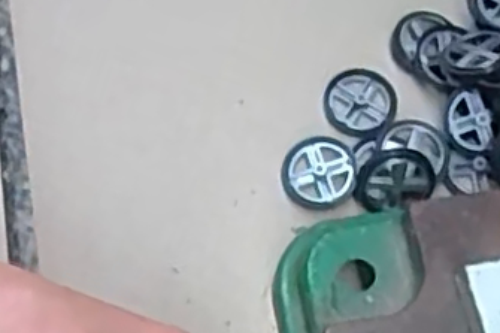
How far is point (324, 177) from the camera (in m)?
0.32
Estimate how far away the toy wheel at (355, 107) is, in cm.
33.5
